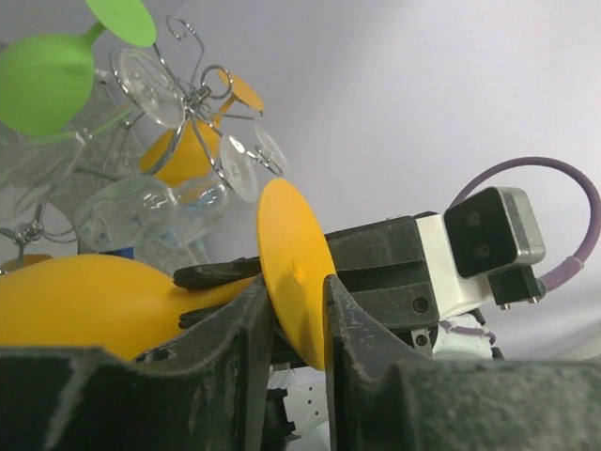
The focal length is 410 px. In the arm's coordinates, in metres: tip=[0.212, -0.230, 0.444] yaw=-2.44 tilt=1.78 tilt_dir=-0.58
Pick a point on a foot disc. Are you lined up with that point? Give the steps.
Foot disc: at (294, 254)
Spot straight below the gripper: (298, 275)
Gap right in the picture ≈ -0.005 m
Gap up in the picture ≈ 0.005 m
Picture right, in the arm's axes = (cos(yaw), sin(yaw)) = (cos(-2.44), sin(-2.44)) = (-0.764, -0.645)
Picture up, in the arm's axes = (-sin(yaw), cos(yaw)) = (0.645, -0.764)
Move = gap right * picture right + gap up * picture up = -0.005 * (-0.764, -0.645) + 0.005 * (0.645, -0.764) = (0.007, -0.001) m
Target = tip + move = (0.212, -0.230) + (0.007, -0.001) = (0.219, -0.231) m
Distance to move = sqrt(0.007^2 + (-0.001)^2) = 0.007 m
Lined up (within 0.02 m)? 0.007 < 0.02, so yes
